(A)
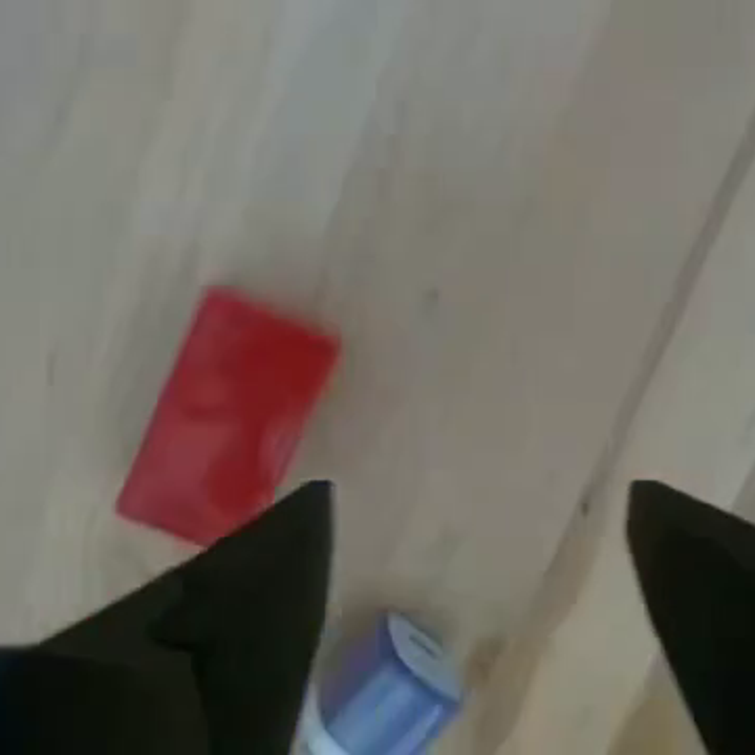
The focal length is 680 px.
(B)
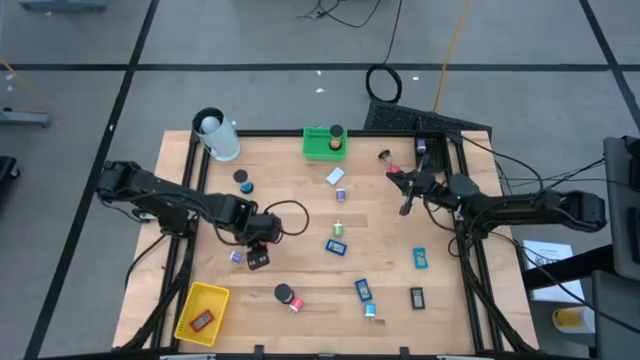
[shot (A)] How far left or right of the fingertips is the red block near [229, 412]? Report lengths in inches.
2.1 left
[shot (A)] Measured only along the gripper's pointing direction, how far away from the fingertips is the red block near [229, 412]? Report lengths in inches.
1.9
